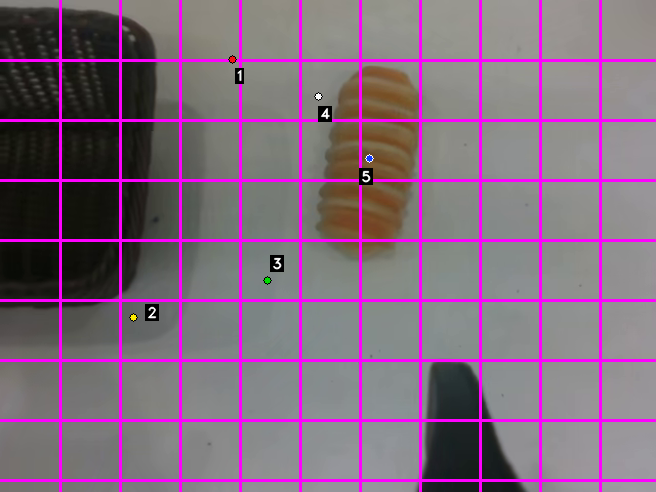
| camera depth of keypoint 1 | 0.521 metres |
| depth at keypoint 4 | 0.499 metres |
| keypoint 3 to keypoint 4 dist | 0.158 metres |
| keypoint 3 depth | 0.445 metres |
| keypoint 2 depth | 0.445 metres |
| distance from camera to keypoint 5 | 0.427 metres |
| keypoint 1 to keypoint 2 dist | 0.228 metres |
